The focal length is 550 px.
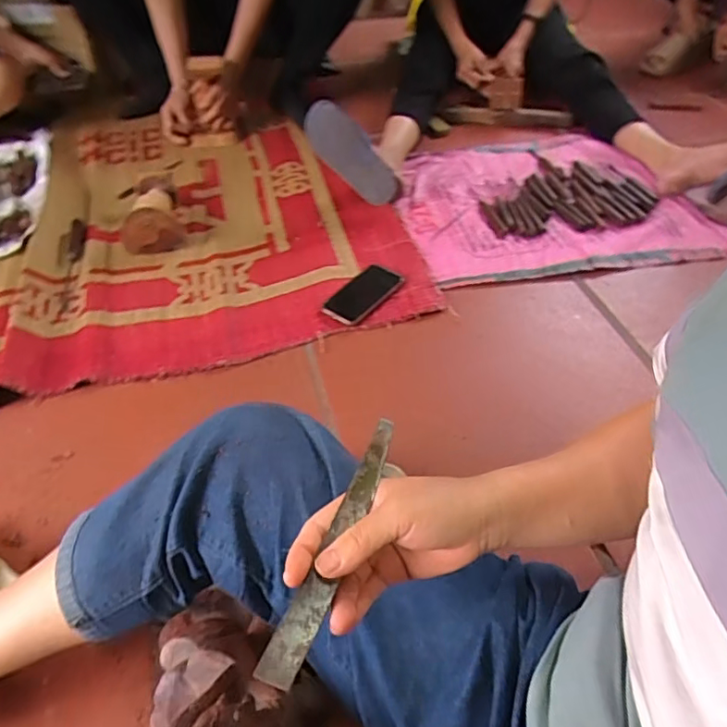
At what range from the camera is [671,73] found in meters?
1.49

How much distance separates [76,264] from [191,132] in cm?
45.1

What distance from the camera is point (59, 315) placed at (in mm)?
925

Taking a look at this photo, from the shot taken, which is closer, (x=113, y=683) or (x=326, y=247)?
(x=113, y=683)

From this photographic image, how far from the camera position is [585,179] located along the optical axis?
117.2 cm

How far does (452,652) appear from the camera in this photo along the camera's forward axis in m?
0.40

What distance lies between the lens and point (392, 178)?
1.09 metres

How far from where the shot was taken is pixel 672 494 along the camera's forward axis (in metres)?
0.27

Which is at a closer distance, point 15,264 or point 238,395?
point 238,395

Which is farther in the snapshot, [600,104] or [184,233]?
[600,104]

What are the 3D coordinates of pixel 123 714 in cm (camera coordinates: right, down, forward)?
(-23.8, 34.9, 54.4)

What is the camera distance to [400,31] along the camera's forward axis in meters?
1.60

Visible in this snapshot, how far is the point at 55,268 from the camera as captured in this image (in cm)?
100.9

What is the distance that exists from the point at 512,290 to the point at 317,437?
2.007 ft

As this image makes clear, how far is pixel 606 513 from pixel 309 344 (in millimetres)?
585

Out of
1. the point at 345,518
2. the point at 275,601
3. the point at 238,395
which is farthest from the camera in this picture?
the point at 238,395

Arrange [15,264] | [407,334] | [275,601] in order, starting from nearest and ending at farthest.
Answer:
[275,601], [407,334], [15,264]

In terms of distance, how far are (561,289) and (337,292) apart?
393 mm

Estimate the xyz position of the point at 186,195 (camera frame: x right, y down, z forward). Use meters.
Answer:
(-0.373, -0.354, 1.158)

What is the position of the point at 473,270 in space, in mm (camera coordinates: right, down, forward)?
(197, -167, 996)

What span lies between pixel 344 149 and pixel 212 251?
31.2 centimetres

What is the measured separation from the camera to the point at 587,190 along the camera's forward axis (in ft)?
3.76

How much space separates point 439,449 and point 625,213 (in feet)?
2.16
